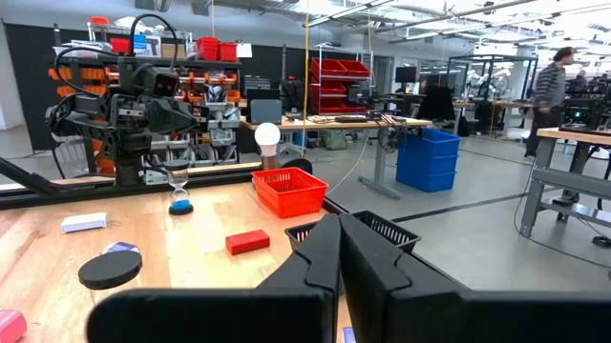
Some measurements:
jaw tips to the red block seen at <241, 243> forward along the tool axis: 0.303 m
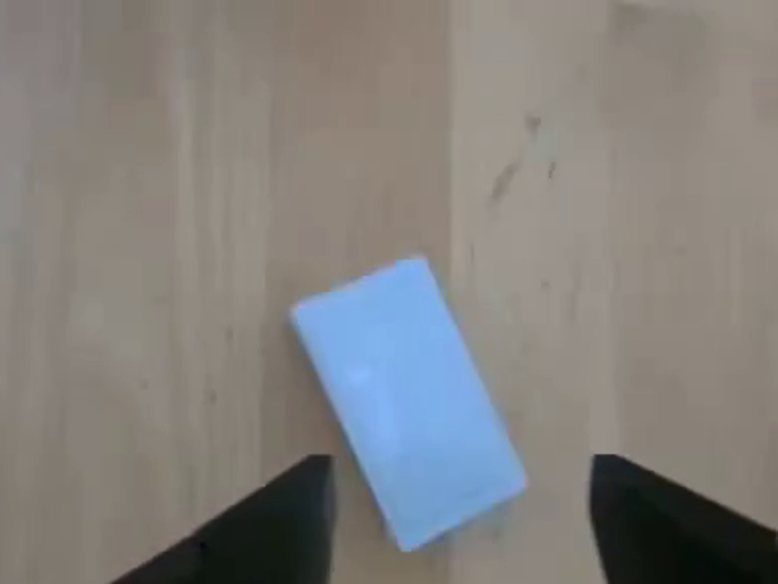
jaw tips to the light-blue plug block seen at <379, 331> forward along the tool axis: 0.046 m
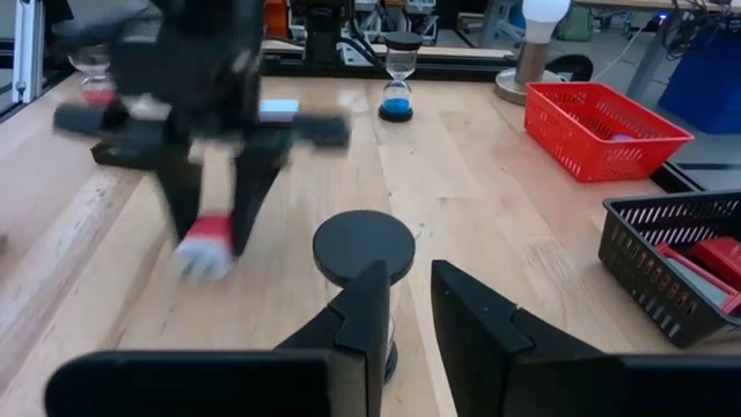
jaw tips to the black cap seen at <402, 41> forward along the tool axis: 0.379 m
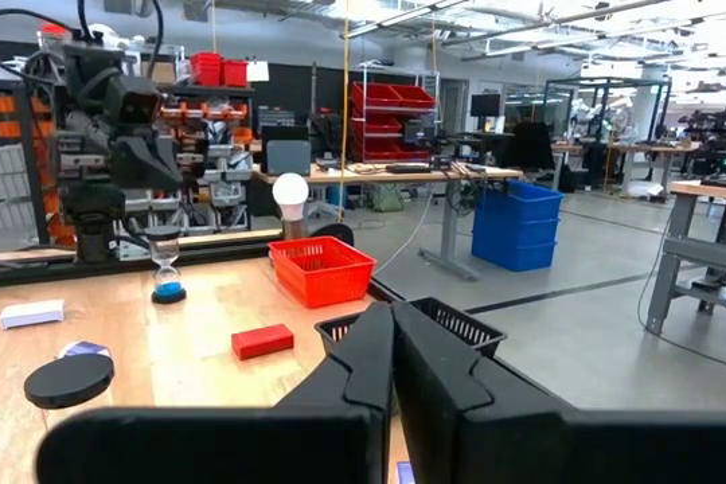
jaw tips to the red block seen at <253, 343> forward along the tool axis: 0.303 m
